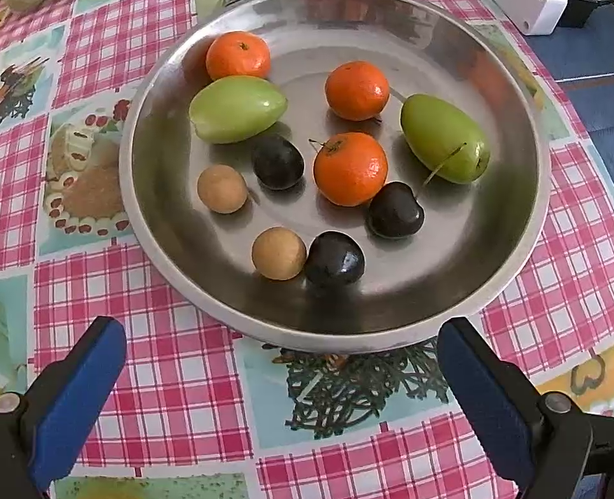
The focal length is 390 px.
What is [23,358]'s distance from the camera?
7.08 inches

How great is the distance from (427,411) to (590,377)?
3.82 inches

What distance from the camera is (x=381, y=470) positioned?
0.517 ft

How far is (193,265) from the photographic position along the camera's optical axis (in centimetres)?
17.4

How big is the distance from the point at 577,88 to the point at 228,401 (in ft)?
1.03

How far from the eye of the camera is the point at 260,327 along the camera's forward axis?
0.505 ft

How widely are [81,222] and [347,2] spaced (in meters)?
0.23

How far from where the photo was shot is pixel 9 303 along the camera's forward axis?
7.54 inches

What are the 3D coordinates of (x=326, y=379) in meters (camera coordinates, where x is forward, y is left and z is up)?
(0.176, -0.009, -0.061)

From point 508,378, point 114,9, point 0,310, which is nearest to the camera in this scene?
point 508,378

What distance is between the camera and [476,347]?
9.1 cm

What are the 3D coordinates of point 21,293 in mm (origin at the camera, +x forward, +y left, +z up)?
(194, 175, -32)

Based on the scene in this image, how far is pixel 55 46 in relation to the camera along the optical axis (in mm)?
263

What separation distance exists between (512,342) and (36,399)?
19.7 cm

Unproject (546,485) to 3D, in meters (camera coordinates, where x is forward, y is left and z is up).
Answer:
(0.049, -0.042, -0.041)

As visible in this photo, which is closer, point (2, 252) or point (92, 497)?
point (92, 497)

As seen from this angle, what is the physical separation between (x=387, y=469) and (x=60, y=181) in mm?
255

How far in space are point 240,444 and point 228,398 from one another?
24mm

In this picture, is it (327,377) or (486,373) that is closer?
(486,373)

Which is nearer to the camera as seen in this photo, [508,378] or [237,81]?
[508,378]

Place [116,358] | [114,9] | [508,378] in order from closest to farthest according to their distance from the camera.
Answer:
[508,378]
[116,358]
[114,9]

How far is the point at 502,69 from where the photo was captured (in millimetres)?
194

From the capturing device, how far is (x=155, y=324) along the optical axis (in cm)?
18.7
